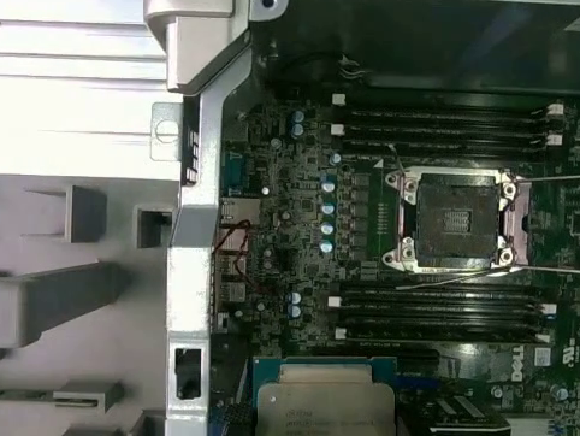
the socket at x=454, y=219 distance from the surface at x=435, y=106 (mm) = 81
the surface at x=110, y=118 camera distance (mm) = 349
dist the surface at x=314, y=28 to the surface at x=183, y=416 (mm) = 185
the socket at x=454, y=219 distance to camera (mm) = 334
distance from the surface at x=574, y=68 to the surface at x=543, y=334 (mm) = 173
